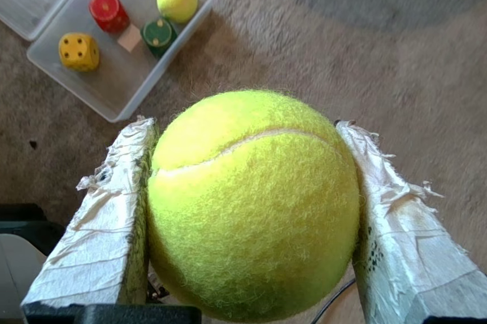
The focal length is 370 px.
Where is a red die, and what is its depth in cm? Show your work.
Position in the image: (107, 9)
Edges: (95, 20), (122, 6)
Apparent size = √((122 − 95)² + (20 − 6)²) = 30 px
True size ≈ 5.0 cm
Depth = focal length × true size ÷ apparent size = 370 × 5.0 ÷ 30 = 61.7 cm
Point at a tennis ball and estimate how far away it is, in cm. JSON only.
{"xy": [177, 0], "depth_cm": 57.8}
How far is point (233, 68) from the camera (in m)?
0.633
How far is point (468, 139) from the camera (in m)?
0.620
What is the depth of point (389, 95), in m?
0.622
